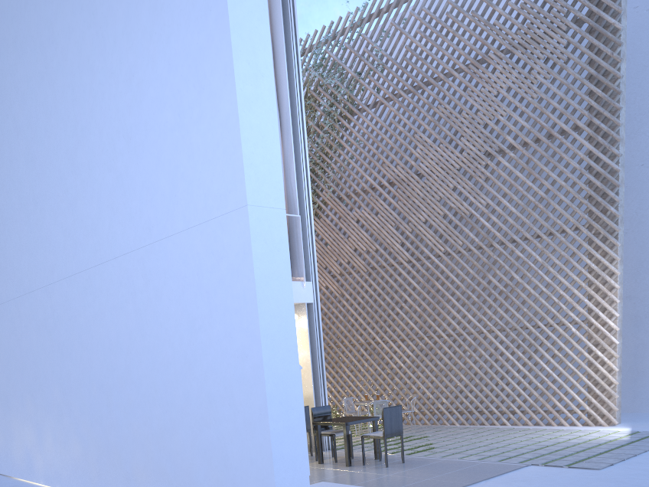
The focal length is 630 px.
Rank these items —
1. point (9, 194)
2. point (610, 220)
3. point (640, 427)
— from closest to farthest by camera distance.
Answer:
point (9, 194) → point (640, 427) → point (610, 220)

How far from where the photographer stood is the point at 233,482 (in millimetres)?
2702

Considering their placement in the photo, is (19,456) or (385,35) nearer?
(19,456)

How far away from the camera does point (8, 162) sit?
15.1 feet

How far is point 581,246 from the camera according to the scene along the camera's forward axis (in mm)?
5771

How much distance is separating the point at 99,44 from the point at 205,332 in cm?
153

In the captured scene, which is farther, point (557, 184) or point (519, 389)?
point (557, 184)

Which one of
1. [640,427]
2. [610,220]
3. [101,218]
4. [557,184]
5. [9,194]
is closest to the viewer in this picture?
[101,218]

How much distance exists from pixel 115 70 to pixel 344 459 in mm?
2817

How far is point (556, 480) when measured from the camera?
3357 mm

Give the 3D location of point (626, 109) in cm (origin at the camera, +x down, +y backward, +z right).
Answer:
(-113, -669, 277)

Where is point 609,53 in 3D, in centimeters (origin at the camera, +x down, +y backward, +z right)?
(-135, -581, 221)

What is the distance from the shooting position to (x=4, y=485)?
4730 mm

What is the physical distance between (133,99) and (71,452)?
2256mm

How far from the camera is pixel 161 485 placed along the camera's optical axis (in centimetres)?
318

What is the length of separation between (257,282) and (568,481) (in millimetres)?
2088

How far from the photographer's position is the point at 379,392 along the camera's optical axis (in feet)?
28.2

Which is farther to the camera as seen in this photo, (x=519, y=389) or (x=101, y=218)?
(x=519, y=389)

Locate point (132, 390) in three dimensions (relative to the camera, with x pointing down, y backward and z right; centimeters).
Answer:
(75, -340, -105)

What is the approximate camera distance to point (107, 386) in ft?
11.9

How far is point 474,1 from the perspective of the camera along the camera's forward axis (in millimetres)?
6732

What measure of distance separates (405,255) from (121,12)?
405cm

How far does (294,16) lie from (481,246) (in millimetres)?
2471
